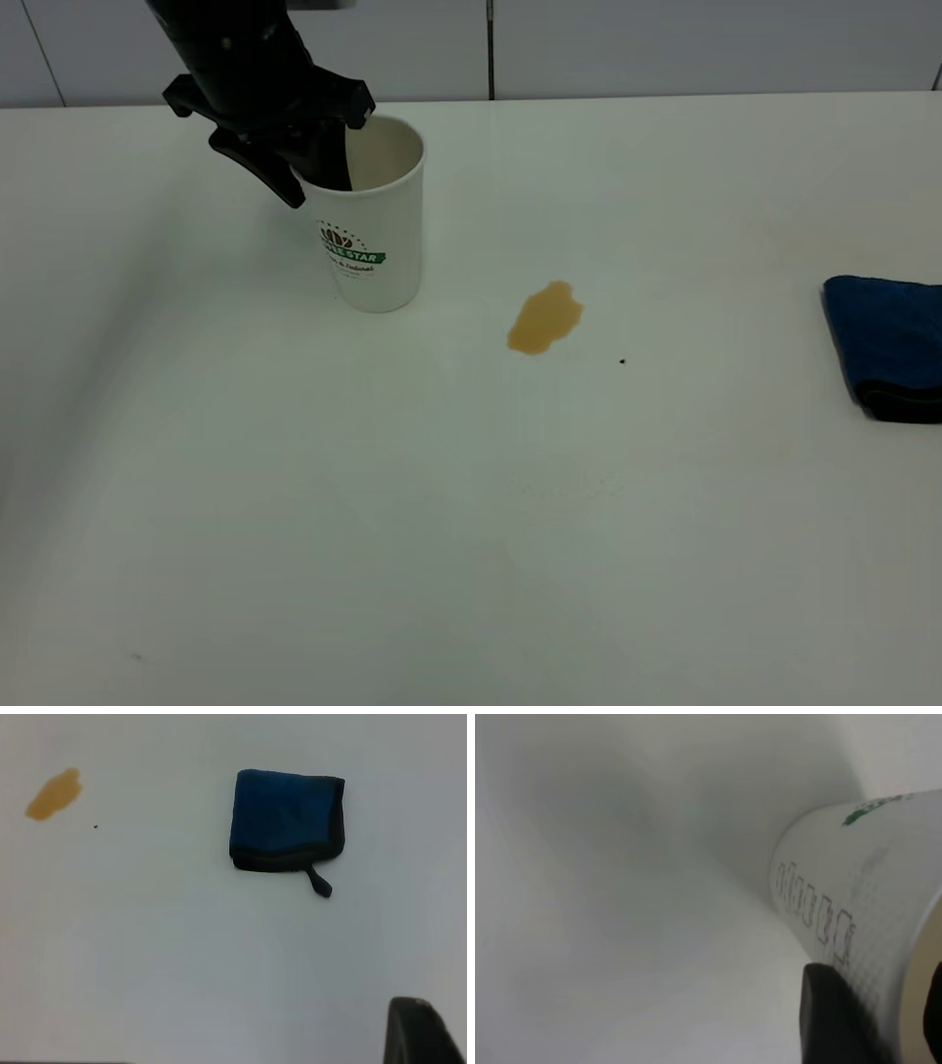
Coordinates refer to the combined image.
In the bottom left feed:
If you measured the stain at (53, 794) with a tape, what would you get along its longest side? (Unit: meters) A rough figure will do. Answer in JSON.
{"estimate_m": 0.07}
